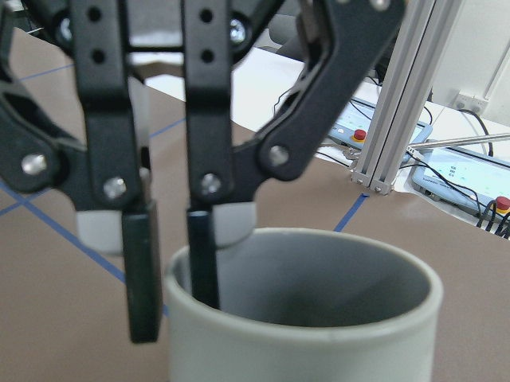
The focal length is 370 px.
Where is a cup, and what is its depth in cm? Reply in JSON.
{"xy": [323, 306], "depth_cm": 16.5}
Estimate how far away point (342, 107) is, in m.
0.099
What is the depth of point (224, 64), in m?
0.094
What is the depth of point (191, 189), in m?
0.100
